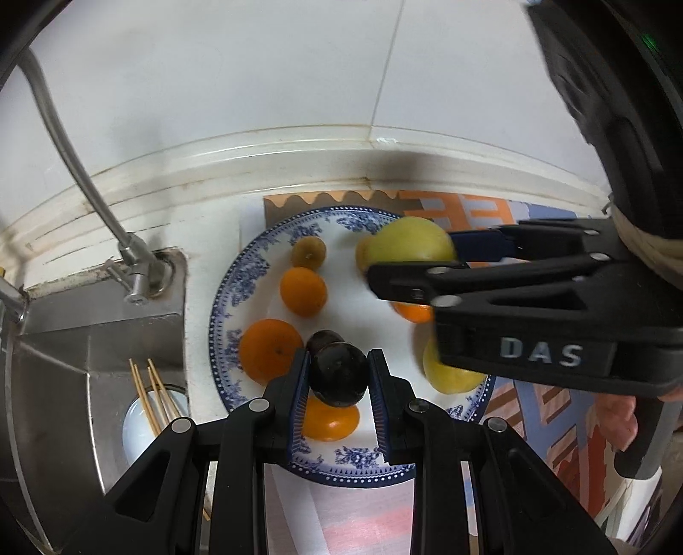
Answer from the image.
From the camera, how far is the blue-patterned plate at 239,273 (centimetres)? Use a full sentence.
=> Measured from the camera, the blue-patterned plate at 239,273 is 18.4 cm away.
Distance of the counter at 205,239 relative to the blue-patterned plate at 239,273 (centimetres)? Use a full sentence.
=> Measured in 3D, the distance from the blue-patterned plate at 239,273 to the counter at 205,239 is 6.1 cm.
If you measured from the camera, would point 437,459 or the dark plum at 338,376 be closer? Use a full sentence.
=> Of point 437,459 and the dark plum at 338,376, the lower depth value goes to point 437,459.
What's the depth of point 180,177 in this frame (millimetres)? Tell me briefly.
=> The camera is separated from point 180,177 by 197 mm.
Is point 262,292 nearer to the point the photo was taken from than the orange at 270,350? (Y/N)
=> N
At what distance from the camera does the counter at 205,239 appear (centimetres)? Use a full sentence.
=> From the lens, the counter at 205,239 is about 20.9 cm away.
